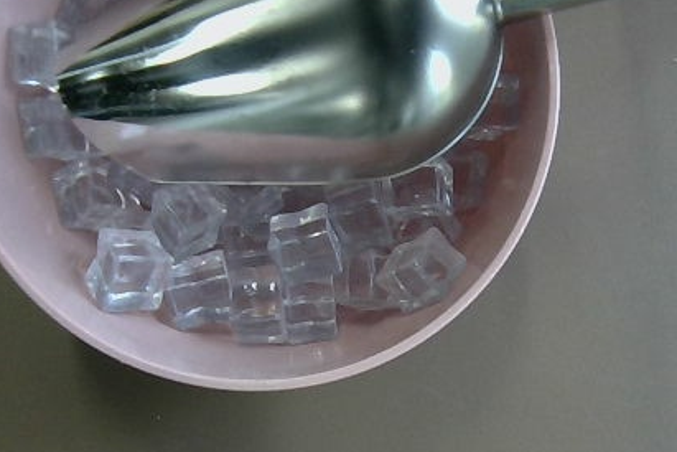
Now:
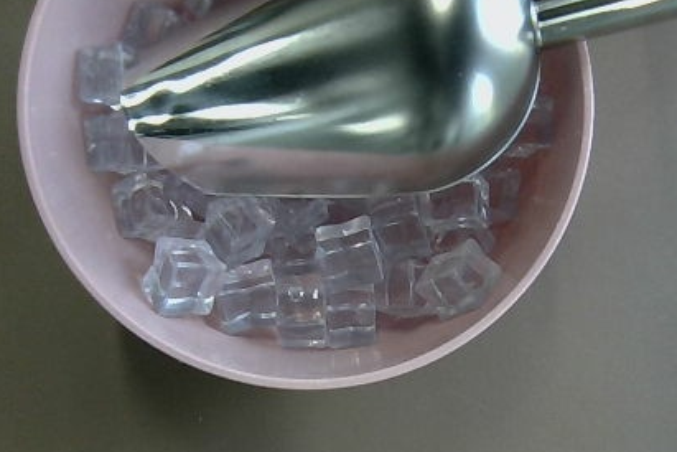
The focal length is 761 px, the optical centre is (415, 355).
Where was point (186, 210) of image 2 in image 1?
[135, 198]
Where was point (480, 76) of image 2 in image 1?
[436, 53]
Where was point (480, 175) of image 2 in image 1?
[442, 159]
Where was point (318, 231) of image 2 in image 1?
[274, 220]
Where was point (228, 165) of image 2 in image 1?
[172, 151]
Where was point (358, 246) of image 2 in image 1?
[314, 236]
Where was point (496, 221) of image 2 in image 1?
[462, 208]
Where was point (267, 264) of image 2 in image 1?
[219, 256]
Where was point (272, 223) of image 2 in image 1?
[224, 212]
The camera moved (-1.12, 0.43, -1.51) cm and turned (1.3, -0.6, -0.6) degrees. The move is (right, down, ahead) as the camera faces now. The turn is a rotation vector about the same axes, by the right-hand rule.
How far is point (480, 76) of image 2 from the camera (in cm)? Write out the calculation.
Match in image 1: (436, 53)
Lens distortion: small
With the camera's turn undone = (436, 53) rotated by (-1.3, 0.6, 0.6) degrees = (447, 73)
Disparity in x = 447 − 480 = -33 px
Pixels from centre = 447 − 415 = 32 px
Depth = (focal length × move right − pixels from centre × move ahead) / disparity = (761 × (-1.12) − 32 × (-1.51)) / (-33) = (-852.32 − (-48.32)) / (-33) = -804 / (-33) = 24.4 cm
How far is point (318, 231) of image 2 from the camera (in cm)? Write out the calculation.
Match in image 1: (274, 220)
Lens distortion: small
With the camera's turn undone = (274, 220) rotated by (-1.3, 0.6, 0.6) degrees = (284, 237)
Disparity in x = 284 − 318 = -34 px
Pixels from centre = 284 − 415 = -131 px
Depth = (focal length × move right − pixels from centre × move ahead) / disparity = (761 × (-1.12) − (-131) × (-1.51)) / (-34) = (-852.32 − 197.81) / (-34) = -1050.13 / (-34) = 30.9 cm
